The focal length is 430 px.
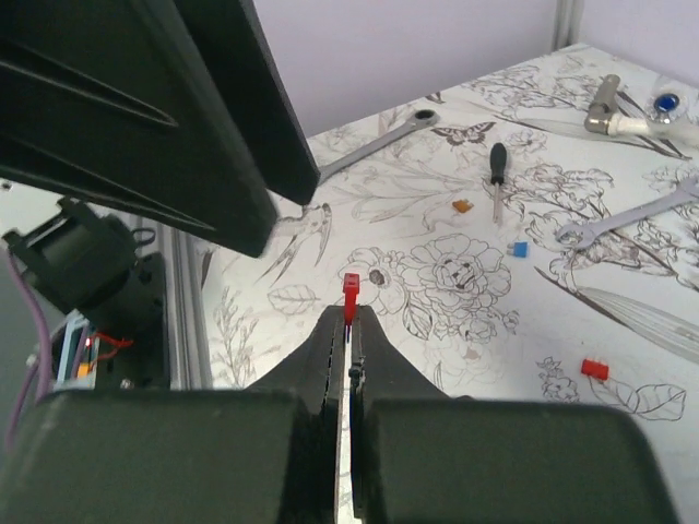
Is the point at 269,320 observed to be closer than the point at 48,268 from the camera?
No

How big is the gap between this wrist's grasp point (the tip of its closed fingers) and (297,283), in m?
0.325

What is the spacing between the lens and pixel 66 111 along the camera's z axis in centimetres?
9.9

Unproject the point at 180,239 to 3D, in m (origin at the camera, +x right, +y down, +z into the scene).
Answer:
(-0.225, -0.032, 0.558)

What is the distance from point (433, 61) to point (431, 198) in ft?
1.064

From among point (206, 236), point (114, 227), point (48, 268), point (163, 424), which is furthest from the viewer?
point (114, 227)

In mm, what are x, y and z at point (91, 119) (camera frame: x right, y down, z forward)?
(-61, -34, 99)

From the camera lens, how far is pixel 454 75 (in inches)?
29.32

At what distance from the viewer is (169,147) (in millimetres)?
101

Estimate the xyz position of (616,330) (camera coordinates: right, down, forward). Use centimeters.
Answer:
(22.5, 5.6, 36.2)

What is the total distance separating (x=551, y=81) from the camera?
66.4 cm

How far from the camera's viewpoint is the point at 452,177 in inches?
21.44

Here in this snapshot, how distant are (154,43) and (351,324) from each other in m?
0.083

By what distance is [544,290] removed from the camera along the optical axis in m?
0.403

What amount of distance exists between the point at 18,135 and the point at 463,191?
47.7cm

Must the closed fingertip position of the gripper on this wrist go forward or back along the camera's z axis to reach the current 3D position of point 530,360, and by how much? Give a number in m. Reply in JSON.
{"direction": "forward", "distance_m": 0.209}

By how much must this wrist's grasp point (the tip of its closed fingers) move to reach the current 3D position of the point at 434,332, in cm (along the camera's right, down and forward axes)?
(8.0, 4.5, 24.6)

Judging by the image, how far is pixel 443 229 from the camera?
48.4 cm

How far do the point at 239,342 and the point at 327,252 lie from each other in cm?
14.0

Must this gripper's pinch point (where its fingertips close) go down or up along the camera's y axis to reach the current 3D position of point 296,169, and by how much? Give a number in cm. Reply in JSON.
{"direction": "up", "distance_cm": 5.2}

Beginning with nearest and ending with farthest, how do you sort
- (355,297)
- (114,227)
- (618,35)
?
(355,297) < (114,227) < (618,35)

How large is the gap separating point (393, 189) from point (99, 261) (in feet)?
1.111

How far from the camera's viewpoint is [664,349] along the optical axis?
344mm

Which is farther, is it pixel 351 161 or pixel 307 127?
pixel 307 127

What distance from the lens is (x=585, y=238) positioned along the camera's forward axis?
42.9 cm

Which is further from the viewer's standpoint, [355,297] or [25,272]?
[25,272]
